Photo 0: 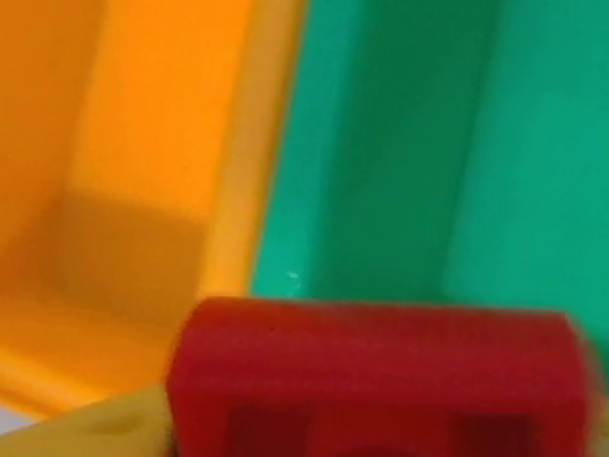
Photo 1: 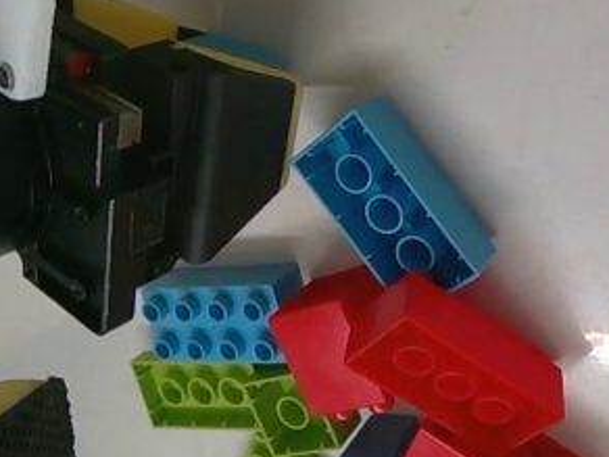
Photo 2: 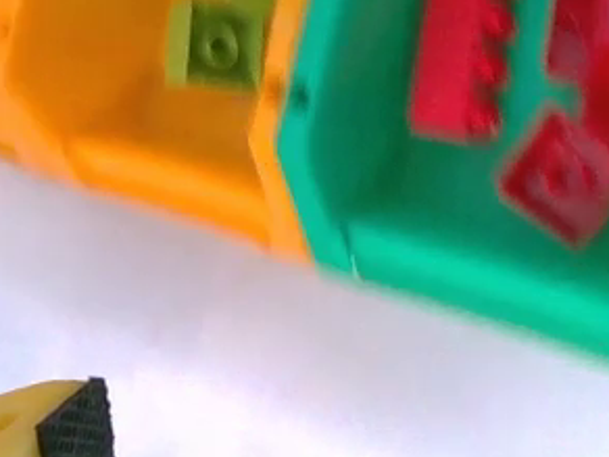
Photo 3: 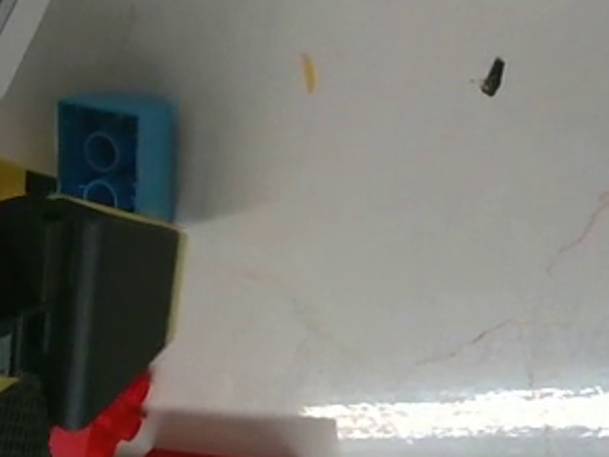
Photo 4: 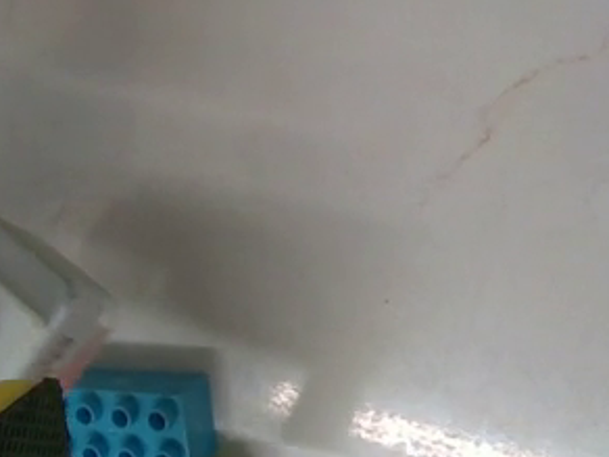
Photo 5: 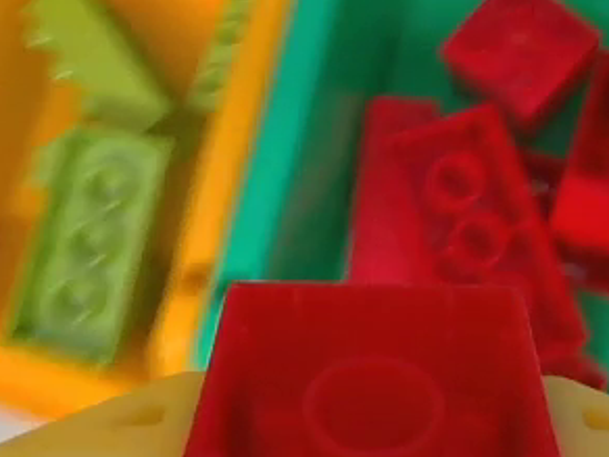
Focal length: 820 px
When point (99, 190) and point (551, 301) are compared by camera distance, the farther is point (99, 190).
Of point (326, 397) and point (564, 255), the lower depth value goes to point (326, 397).
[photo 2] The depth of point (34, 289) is 390 mm.
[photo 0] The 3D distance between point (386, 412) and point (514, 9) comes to 142 mm.
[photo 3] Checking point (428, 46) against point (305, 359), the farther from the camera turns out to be point (305, 359).
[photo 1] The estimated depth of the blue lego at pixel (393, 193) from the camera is 255 mm.
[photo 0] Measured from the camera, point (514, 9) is 188 mm away.
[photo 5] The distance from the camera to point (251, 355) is 72 mm.
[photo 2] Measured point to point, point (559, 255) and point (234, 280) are 136 mm apart.
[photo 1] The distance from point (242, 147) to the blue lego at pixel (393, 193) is 55 mm.
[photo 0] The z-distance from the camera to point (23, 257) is 247 mm.
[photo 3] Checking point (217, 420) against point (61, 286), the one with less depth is point (61, 286).
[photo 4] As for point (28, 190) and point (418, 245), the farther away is point (28, 190).
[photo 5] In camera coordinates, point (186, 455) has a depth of 64 mm.
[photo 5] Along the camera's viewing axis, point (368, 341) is 71 mm out.
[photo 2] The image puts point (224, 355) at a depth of 341 mm.
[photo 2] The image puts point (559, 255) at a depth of 257 mm.
